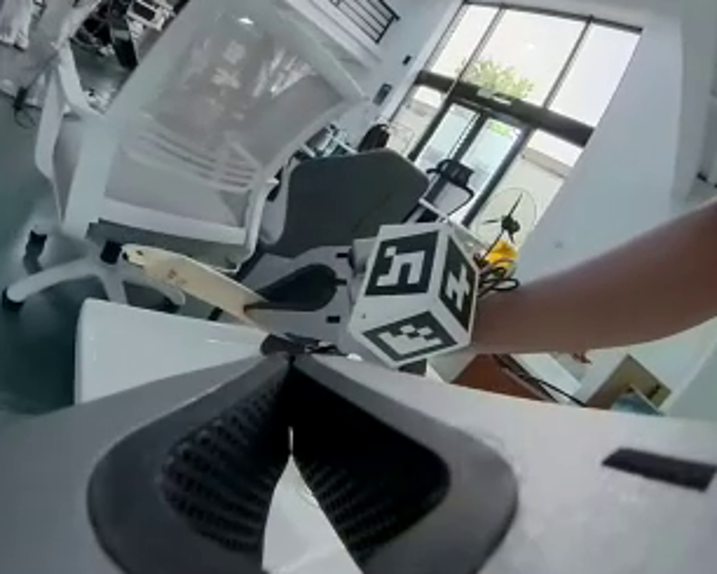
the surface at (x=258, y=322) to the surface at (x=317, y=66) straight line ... 500 mm
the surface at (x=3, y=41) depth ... 1397 mm
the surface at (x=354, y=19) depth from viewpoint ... 5277 mm
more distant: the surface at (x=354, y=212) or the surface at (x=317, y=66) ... the surface at (x=354, y=212)
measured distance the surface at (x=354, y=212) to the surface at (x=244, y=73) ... 498 mm
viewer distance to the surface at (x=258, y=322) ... 318 mm
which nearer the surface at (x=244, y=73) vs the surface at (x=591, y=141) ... the surface at (x=244, y=73)
